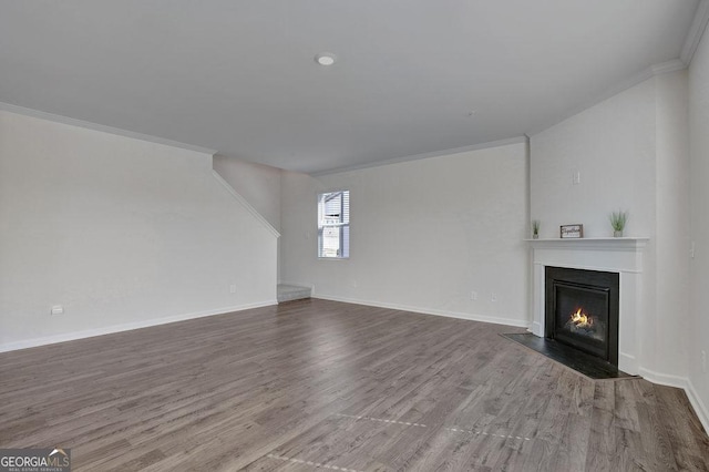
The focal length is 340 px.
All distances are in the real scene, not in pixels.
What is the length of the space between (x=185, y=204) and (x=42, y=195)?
1.60 metres

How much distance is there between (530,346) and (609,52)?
2874 mm

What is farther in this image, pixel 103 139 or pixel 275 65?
pixel 103 139

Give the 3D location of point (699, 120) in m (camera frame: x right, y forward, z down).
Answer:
(2.40, 2.38, -0.80)

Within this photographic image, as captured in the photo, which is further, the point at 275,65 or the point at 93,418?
the point at 275,65

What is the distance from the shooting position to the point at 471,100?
343 centimetres

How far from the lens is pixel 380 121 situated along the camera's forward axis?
4012 mm

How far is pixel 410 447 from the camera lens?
1.93 meters

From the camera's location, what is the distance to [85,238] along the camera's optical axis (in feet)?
13.6

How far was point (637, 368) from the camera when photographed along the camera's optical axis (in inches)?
116

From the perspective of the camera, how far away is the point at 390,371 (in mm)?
3041

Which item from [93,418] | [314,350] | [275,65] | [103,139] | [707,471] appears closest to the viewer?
[707,471]

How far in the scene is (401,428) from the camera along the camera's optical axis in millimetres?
2119

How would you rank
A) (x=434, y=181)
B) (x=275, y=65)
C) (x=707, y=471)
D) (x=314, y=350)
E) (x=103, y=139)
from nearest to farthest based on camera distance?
1. (x=707, y=471)
2. (x=275, y=65)
3. (x=314, y=350)
4. (x=103, y=139)
5. (x=434, y=181)

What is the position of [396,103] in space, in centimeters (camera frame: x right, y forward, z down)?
(43, 350, -136)

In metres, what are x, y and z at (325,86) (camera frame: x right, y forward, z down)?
(-0.27, 3.12, -1.36)

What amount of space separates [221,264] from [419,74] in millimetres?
4185

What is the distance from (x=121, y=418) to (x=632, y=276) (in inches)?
162

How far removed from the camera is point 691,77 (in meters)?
2.59

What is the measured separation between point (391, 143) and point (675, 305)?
3529 mm

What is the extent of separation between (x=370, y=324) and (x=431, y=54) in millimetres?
3435

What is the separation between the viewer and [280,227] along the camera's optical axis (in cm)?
776

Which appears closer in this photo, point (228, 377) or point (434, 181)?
point (228, 377)
